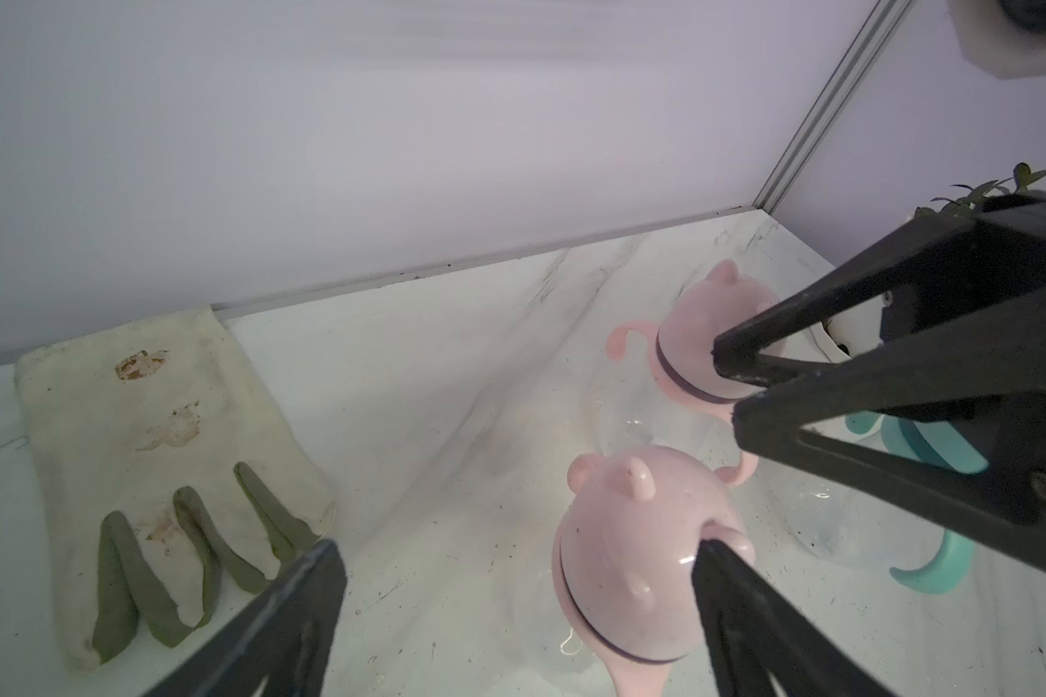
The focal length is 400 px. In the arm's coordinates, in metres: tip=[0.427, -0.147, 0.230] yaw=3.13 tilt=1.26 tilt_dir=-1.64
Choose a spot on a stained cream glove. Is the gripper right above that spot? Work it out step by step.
Stained cream glove: pixel (181, 483)
Going straight down, the gripper lands at: (468, 682)
Gap right in the image ≈ -0.208 m
Gap up in the image ≈ 0.096 m
Image right, in the arm's axes = (cos(yaw), sin(yaw)) = (cos(3.13), sin(3.13)) = (-1.000, 0.012)
Image up, in the arm's axes = (-sin(yaw), cos(yaw)) = (-0.012, -1.000)
Move = gap right · image right + gap up · image up = -0.208 · (-1.000, 0.012) + 0.096 · (-0.012, -1.000) = (0.207, -0.098) m
New position = tip + move = (0.427, -0.147) + (0.207, -0.098) = (0.634, -0.245) m
Length of the move = √(0.207² + (-0.098)²) = 0.229 m
Lined up (within 0.02 m)? 0.229 ≥ 0.02, so no
